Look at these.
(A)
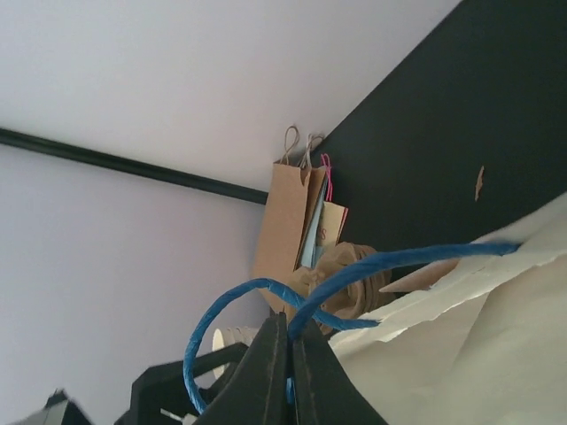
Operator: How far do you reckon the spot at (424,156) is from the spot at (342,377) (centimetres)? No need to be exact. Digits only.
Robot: 48
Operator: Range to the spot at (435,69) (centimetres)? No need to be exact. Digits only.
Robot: 50
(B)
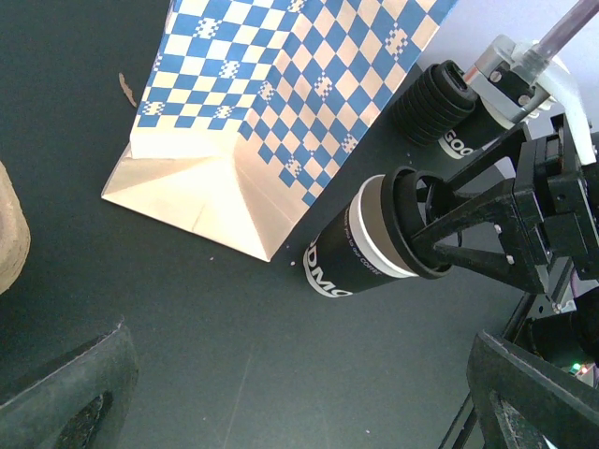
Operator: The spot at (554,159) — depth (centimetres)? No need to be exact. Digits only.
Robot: 19
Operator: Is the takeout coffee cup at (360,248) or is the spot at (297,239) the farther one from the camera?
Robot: spot at (297,239)
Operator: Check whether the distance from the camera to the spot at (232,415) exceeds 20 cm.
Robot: Yep.
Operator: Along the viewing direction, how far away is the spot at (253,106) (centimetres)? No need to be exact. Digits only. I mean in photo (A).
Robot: 70
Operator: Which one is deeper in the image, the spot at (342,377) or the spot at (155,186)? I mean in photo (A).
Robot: spot at (155,186)
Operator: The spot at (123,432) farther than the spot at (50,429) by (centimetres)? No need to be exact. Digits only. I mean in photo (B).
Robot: 17
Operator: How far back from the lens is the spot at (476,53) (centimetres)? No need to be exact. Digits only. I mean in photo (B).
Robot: 67
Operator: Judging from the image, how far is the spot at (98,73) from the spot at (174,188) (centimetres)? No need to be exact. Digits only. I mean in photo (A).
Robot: 37
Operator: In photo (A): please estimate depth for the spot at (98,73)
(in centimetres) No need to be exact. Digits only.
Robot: 63
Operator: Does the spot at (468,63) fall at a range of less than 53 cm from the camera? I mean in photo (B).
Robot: Nope.
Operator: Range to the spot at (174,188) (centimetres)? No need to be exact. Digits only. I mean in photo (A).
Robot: 94
